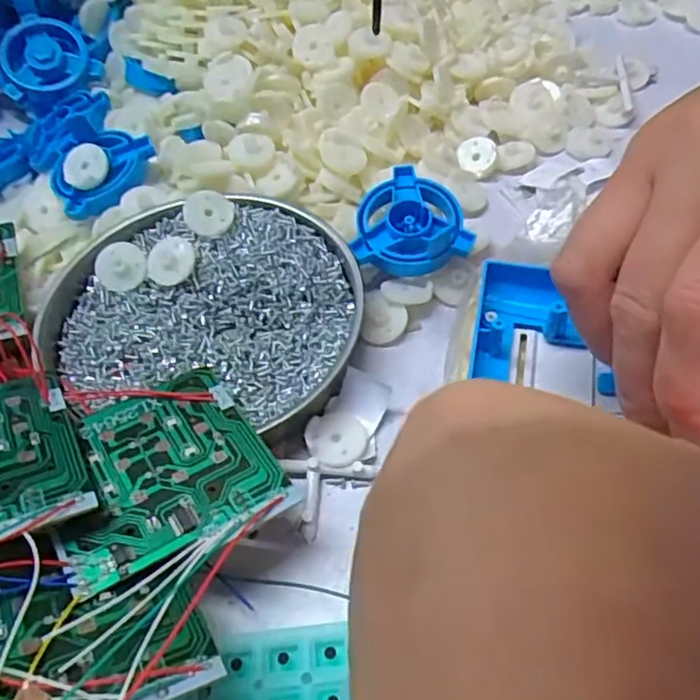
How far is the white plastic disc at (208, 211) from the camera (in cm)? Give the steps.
Edges: (182, 213), (234, 213)
True size ~ 2.5 cm
Size in pixels = 234 - 182 = 52 px
Focal length ~ 640 px
Depth = focal length * true size / size in pixels = 640 * 2.5 / 52 = 30.8 cm
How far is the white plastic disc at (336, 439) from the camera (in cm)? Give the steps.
Edges: (305, 438), (369, 438)
True size ~ 2.5 cm
Size in pixels = 369 - 305 = 64 px
Depth = focal length * true size / size in pixels = 640 * 2.5 / 64 = 25.0 cm
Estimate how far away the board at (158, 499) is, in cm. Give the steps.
Edges: (56, 549), (266, 445)
True size ~ 8.0 cm
Size in pixels = sqrt((266 - 56)**2 + (549 - 445)**2) = 234 px
Depth = focal length * true size / size in pixels = 640 * 8.0 / 234 = 21.9 cm
